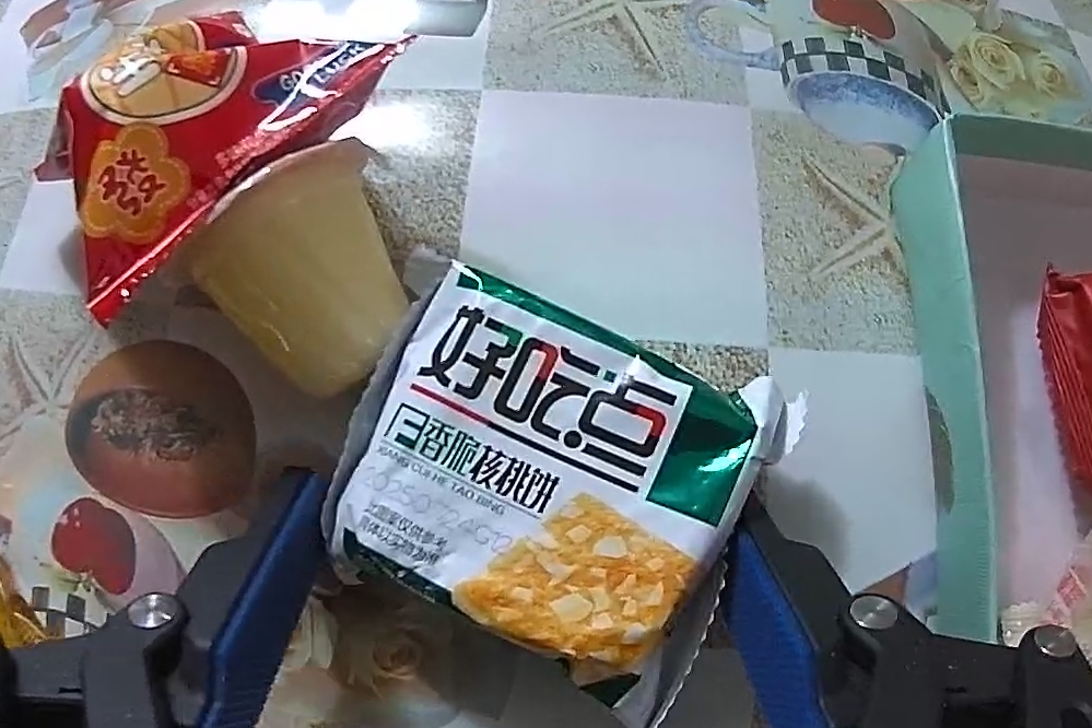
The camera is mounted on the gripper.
Along the viewing direction, how far away is the green-and-white biscuit packet? Reply in plain English.
Answer:
0.102 m or so.
Along the viewing direction, how far away is the pale jelly cup? Reply in plain English.
Answer:
0.113 m or so.
Along the viewing direction, how far away is the mint-green box? Reply in plain English.
Answer:
0.101 m or so.
Along the viewing direction, how far away is the red snack bag? Reply in plain English.
Answer:
0.106 m or so.
